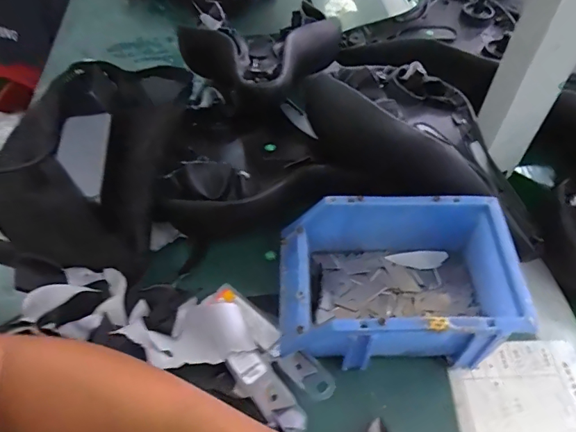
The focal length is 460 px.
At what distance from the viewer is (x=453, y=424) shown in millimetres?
343

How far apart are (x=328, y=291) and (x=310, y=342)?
0.071 meters

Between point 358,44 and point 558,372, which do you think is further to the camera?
point 358,44

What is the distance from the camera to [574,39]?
354 millimetres

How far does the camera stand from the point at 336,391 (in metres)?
0.359

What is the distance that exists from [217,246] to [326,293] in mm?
115

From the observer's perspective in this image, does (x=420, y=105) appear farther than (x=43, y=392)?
Yes

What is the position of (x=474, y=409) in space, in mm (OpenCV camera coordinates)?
(142, 148, 349)

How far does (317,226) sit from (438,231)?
108 mm

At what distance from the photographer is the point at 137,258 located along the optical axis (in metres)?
0.410

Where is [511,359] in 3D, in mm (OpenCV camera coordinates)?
(182, 116, 371)

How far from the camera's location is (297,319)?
35.2 cm

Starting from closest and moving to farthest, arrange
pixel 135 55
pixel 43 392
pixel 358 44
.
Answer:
pixel 43 392
pixel 358 44
pixel 135 55

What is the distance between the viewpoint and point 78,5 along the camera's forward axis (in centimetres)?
75.9

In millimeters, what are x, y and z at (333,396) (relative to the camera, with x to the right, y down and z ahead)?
(35, 141, 357)

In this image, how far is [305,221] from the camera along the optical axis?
1.296 ft

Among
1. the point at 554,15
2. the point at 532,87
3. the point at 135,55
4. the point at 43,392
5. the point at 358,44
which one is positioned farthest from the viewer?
the point at 135,55

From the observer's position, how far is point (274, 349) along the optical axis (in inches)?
14.52

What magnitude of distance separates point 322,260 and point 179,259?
5.28 inches

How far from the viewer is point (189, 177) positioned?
1.302ft

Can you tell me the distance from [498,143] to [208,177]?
27.5 centimetres

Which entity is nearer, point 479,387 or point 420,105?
point 479,387

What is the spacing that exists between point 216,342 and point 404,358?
0.152 metres
